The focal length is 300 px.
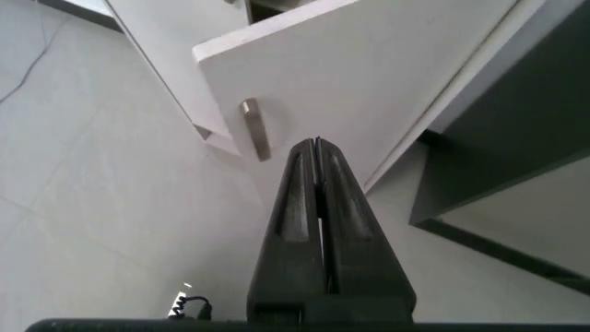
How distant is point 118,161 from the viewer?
1.024m

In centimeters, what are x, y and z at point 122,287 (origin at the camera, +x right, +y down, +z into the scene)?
(-52.8, 38.4, 92.8)

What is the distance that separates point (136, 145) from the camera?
1043 mm

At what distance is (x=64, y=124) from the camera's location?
1.087m

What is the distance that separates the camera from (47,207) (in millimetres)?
1013

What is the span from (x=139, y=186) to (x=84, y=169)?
215 millimetres

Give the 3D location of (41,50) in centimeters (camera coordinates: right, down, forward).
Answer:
(-101.4, -45.8, 121.0)

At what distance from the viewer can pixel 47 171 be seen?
103.6cm

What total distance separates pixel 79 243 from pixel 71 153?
1.030 feet

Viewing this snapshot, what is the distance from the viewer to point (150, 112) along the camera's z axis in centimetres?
108.5

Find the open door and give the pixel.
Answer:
[387, 75]

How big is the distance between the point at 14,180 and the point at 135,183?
1.495ft

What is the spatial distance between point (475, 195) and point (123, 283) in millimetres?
1002

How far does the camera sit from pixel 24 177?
1.044 meters

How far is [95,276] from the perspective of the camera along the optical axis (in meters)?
0.944
